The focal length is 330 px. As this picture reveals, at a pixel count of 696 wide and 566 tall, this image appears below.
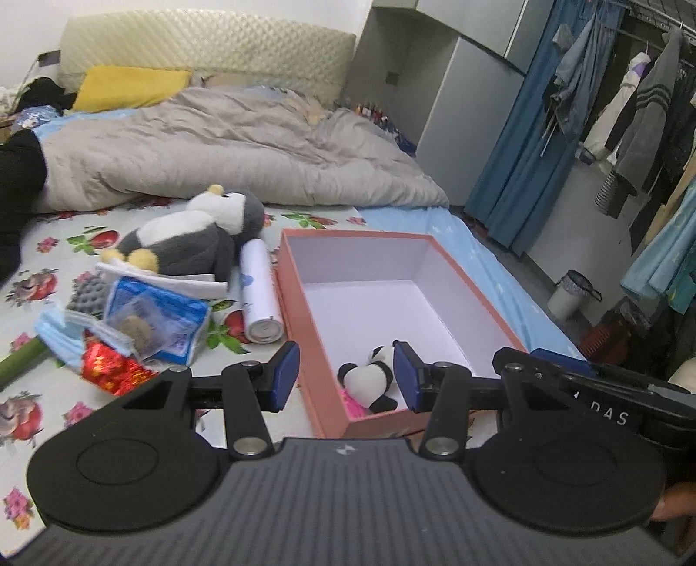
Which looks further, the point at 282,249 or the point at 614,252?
the point at 614,252

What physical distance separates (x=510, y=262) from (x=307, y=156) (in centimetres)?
185.6

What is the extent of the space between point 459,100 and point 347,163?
4.354 ft

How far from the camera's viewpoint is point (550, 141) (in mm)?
1699

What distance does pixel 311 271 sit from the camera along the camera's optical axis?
59.6cm

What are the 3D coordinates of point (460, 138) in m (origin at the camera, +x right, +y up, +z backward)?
(0.778, 0.928, -2.018)

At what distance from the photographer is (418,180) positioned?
1082 mm

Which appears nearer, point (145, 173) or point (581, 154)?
point (145, 173)

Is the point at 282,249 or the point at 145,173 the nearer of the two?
the point at 282,249

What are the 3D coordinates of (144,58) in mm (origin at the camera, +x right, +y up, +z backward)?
(-1131, 1198, -1246)

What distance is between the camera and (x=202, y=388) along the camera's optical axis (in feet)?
0.287

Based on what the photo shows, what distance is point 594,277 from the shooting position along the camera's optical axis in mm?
1759

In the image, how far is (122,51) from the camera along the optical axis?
1148mm

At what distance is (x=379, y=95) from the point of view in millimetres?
2037

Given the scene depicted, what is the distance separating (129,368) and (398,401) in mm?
375

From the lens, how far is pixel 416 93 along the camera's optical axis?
74.22 inches

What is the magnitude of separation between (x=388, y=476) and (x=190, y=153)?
79.8cm

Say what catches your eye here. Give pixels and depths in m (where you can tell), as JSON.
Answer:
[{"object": "red packet", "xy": [109, 366], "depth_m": 0.313}, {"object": "salmon box", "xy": [357, 235], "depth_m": 0.583}, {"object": "white roll", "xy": [259, 292], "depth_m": 0.486}, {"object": "grey sponge", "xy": [89, 292], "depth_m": 0.381}, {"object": "face mask", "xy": [65, 335]}, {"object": "small panda plush", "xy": [370, 379], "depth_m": 0.415}]
